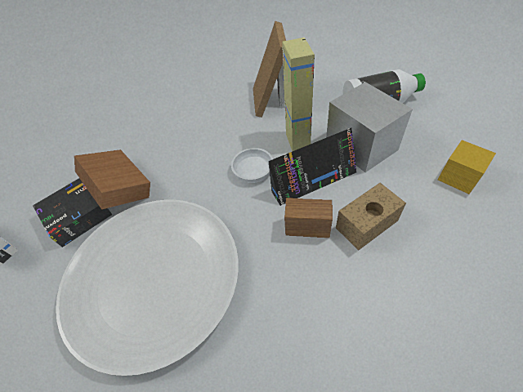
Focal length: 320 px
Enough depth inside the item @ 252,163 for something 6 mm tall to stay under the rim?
Yes.
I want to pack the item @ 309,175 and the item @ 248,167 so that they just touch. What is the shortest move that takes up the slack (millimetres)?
~21 mm.
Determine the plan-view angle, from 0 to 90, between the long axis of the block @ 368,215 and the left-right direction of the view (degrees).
~35 degrees.
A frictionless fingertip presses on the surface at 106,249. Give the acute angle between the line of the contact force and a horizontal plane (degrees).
~70 degrees.
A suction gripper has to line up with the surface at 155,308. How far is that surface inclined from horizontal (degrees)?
~0 degrees.
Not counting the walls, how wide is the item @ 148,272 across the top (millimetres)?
~219 mm.
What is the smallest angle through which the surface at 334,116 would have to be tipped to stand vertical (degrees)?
~0 degrees.
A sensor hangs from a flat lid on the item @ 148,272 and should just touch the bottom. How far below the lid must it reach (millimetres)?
~16 mm.
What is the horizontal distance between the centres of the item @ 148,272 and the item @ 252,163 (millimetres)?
~217 mm.
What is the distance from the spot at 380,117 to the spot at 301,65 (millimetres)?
~130 mm.
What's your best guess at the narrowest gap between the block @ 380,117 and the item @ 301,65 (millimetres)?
~28 mm.
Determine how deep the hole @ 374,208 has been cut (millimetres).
~18 mm.
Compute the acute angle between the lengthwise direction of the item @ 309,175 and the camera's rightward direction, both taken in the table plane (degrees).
~25 degrees.
